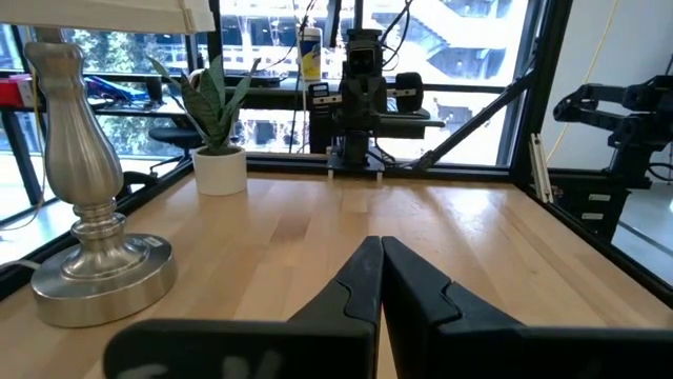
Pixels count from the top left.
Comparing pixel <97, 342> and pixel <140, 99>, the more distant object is pixel <140, 99>.
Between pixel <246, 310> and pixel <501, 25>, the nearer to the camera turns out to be pixel <246, 310>.
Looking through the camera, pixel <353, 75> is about 57.8 cm away.
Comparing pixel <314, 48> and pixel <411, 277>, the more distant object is pixel <314, 48>.
